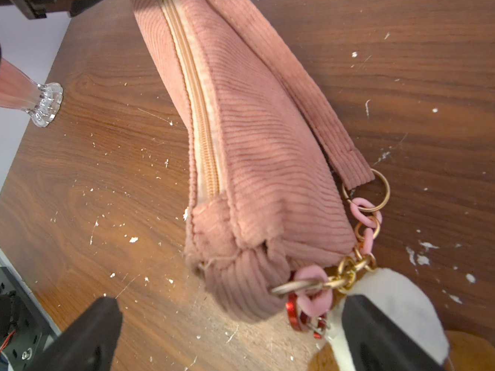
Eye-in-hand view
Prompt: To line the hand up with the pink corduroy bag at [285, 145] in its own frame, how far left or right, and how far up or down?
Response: right: 3.5cm and up: 3.0cm

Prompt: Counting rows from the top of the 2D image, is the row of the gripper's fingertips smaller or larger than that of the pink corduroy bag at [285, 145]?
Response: larger

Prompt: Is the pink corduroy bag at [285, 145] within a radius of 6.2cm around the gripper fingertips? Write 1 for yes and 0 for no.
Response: 0

